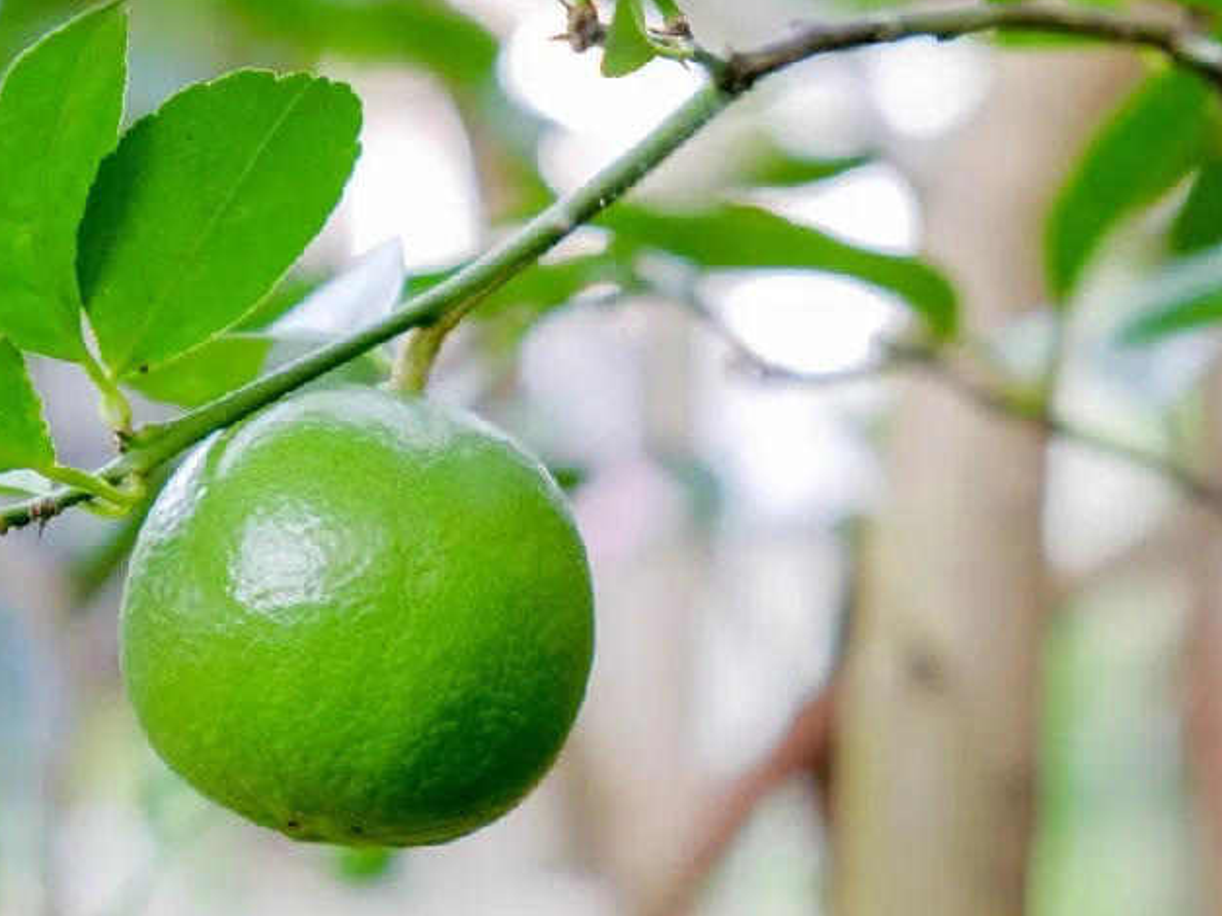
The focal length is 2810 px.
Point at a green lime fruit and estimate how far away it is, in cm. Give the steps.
Pixel: (359, 620)
Opposite edges: (121, 605), (593, 636)
Apparent size = sqrt((593 - 121)^2 + (636 - 605)^2) = 473 px
Physical size ≈ 5.0 cm
Distance from the camera = focal length * physical size / apparent size = 2810 * 5.0 / 473 = 29.7 cm
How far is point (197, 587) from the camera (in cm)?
30.3
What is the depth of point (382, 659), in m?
0.299
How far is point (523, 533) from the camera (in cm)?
30.1
